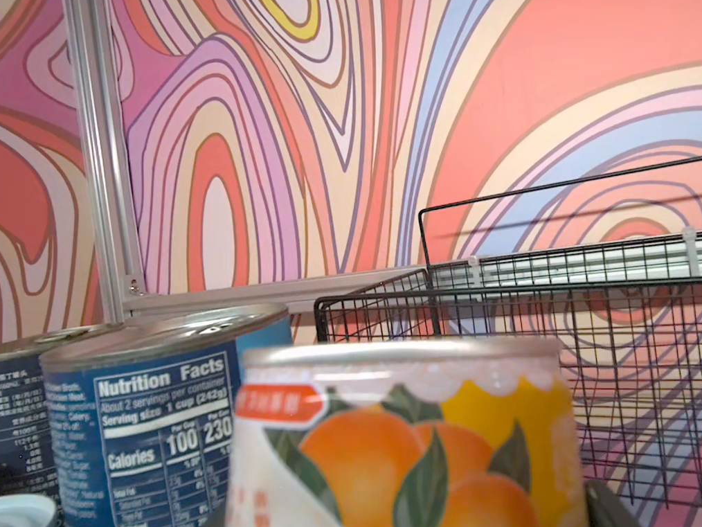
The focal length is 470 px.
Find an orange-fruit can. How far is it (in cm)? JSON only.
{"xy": [406, 523], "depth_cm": 6.2}
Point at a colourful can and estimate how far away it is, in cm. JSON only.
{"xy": [138, 384], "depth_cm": 14.2}
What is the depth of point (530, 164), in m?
0.397
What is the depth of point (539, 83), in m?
0.391
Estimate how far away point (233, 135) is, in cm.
53.4
